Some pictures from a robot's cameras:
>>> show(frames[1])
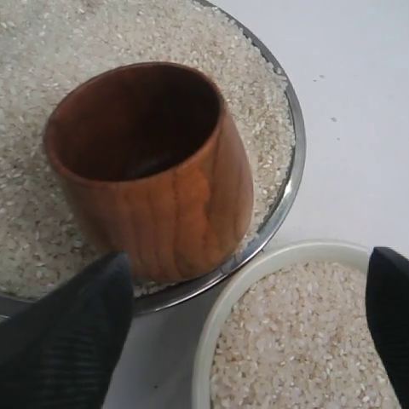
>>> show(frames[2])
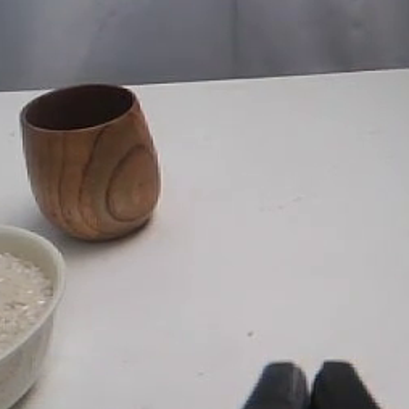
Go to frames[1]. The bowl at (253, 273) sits 189mm from the camera.
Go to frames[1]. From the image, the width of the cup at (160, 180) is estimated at 66mm.
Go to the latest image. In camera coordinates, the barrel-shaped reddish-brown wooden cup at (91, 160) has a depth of 448mm.
